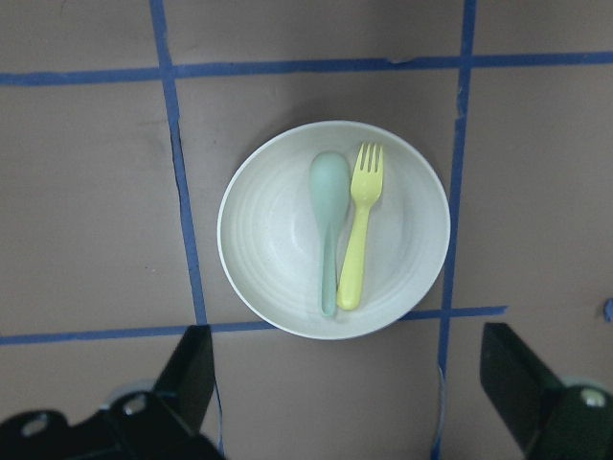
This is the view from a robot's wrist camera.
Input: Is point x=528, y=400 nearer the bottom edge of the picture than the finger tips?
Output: Yes.
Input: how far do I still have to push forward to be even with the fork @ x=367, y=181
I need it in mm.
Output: 230 millimetres or so.
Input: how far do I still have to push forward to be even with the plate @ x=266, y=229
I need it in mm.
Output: 250 millimetres or so.
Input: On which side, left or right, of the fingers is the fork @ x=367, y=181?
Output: Right, no doubt.
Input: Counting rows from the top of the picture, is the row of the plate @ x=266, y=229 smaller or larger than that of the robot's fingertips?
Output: The row number is smaller for the plate @ x=266, y=229.
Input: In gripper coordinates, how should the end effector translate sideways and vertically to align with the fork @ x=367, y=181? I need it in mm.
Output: You'd move 28 millimetres right and 32 millimetres up.
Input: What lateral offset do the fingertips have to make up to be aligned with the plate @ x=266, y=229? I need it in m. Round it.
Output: I'd say 0.06 metres left.
